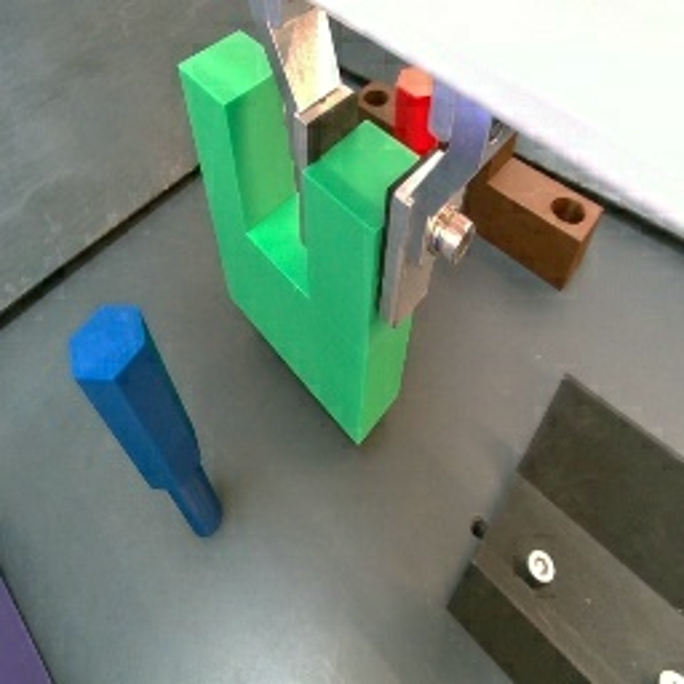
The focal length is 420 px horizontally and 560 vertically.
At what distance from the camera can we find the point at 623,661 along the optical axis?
15.7 centimetres

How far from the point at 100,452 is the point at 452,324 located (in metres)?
0.199

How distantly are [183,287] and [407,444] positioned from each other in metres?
0.160

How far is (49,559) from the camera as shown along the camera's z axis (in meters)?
0.190

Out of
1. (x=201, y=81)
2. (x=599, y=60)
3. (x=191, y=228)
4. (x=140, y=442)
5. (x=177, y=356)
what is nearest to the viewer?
(x=599, y=60)

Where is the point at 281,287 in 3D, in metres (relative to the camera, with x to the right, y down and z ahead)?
(-0.024, -0.020, 0.196)

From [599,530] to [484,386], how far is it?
7.2cm

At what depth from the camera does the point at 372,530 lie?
0.625 ft

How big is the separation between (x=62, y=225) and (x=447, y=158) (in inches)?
10.33

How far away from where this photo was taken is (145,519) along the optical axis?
19.7cm

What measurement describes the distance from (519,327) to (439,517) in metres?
0.102

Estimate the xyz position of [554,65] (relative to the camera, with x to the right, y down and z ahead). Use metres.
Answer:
(0.033, -0.032, 0.062)

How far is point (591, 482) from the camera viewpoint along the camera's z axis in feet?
0.580

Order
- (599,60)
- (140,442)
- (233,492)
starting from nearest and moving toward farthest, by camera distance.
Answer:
(599,60)
(140,442)
(233,492)

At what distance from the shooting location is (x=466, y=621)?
164 millimetres

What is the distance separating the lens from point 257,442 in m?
0.214

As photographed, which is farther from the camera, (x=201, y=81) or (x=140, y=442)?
(x=201, y=81)

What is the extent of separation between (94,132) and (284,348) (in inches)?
7.20

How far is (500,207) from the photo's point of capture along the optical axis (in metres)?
0.258

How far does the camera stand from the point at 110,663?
0.553 ft

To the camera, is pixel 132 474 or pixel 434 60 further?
pixel 132 474

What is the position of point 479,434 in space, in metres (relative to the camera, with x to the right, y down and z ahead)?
(0.074, 0.034, 0.211)

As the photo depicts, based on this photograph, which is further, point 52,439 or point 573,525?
point 52,439
